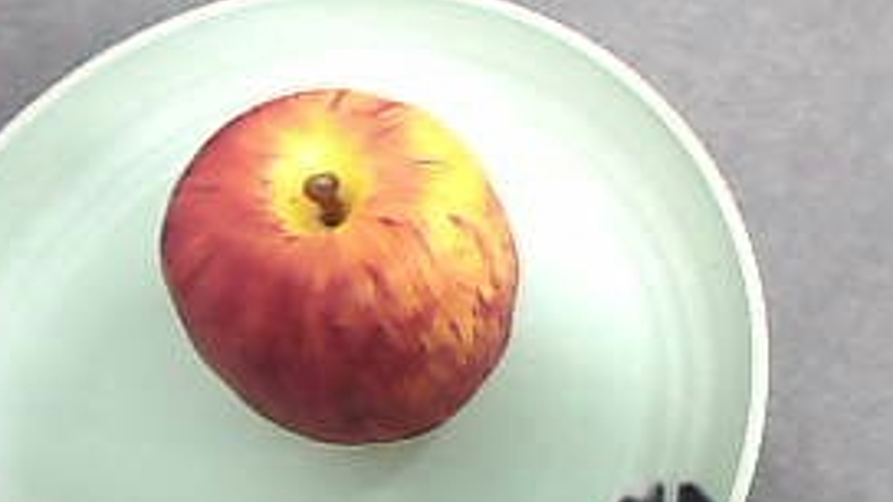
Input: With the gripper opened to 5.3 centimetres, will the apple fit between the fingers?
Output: no
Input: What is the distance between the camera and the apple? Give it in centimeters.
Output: 29.5 centimetres
